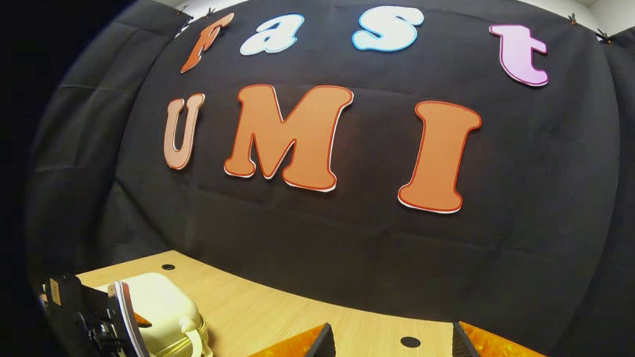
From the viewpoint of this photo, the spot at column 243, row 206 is 72.1 centimetres away.
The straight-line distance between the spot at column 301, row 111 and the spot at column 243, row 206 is 34.0 centimetres.
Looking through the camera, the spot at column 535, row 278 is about 42.3 centimetres away.
